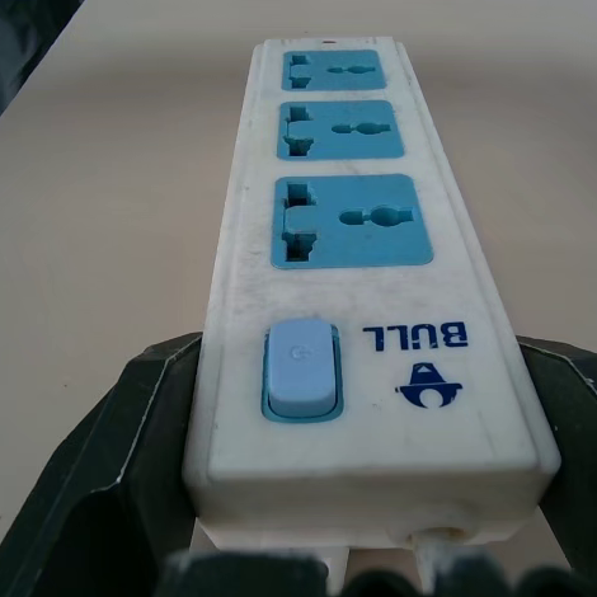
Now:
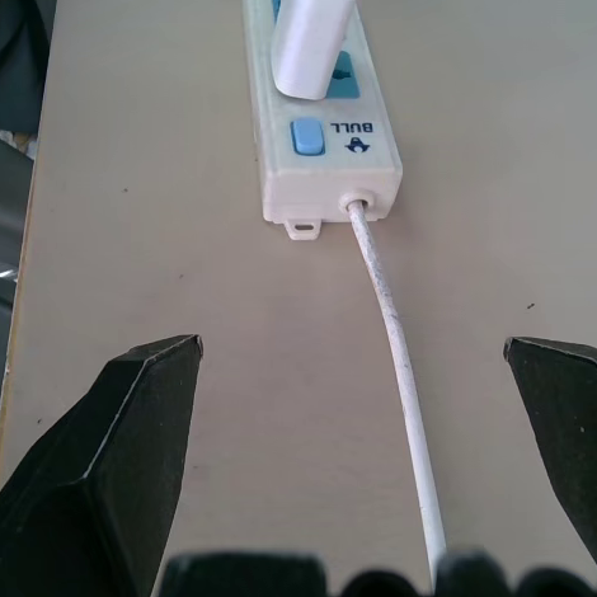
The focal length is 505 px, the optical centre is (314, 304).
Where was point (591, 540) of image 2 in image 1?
on the gripper
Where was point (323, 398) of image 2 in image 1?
out of view
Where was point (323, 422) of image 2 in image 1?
out of view
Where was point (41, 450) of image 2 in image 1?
on the gripper
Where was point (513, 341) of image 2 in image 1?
on the gripper
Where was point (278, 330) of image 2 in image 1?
out of view
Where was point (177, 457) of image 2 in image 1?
on the gripper
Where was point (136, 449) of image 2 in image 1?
on the gripper
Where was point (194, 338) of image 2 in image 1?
on the gripper
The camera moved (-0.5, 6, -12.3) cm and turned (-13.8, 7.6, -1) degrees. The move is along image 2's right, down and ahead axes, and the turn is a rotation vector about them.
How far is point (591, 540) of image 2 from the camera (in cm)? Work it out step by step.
Same point in image 1: it moves with the camera, so can't triangulate
Estimated depth ≈ 7.6 cm
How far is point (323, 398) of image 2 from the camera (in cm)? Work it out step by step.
Same point in image 1: out of view, so can't triangulate
Estimated depth ≈ 19.8 cm
